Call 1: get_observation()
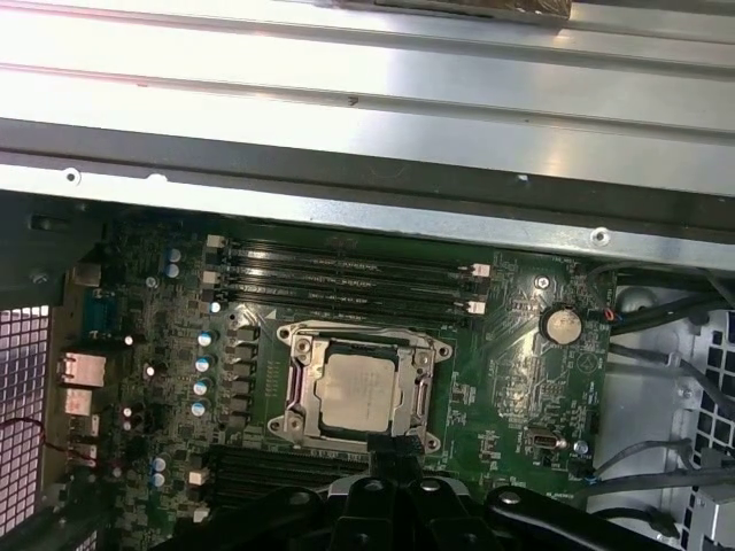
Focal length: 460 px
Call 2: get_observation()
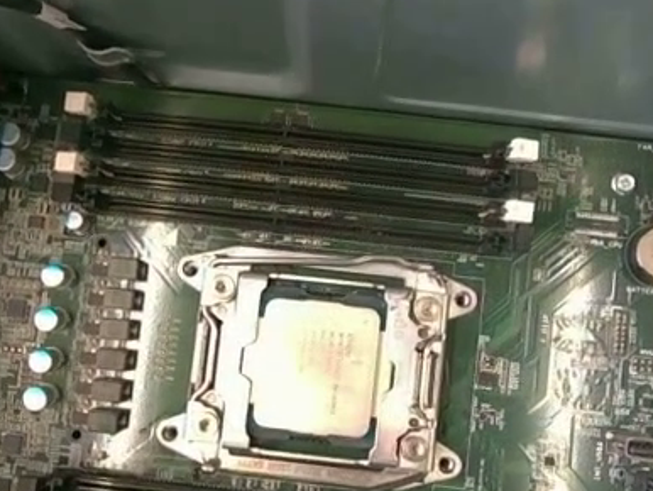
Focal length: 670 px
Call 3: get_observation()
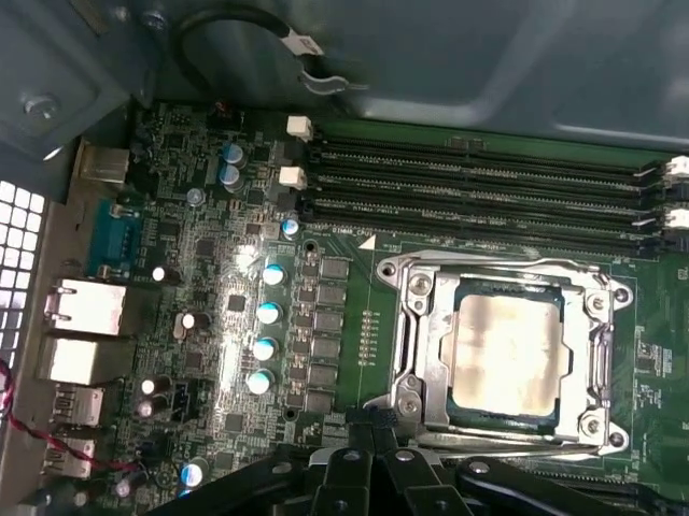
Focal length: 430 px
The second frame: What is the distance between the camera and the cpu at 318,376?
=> 0.22 m or so.
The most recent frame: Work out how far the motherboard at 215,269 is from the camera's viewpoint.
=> 0.17 m or so.
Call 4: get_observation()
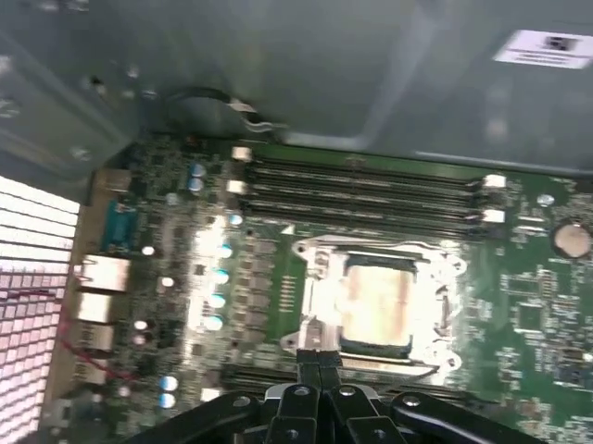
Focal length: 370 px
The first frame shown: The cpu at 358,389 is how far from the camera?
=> Roughly 0.26 m from the viewpoint.
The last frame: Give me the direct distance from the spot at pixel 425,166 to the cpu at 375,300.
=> roughly 0.09 m
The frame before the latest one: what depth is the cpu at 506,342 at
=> I'd estimate 0.16 m.
